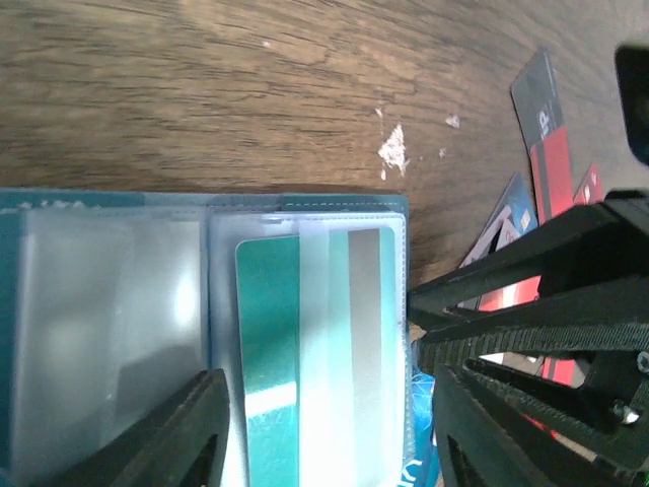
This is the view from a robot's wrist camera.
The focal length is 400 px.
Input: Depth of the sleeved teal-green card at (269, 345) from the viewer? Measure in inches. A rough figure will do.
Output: 4in
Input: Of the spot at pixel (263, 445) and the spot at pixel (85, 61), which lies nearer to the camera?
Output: The spot at pixel (85, 61)
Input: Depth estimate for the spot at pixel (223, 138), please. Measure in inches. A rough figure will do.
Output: 4in
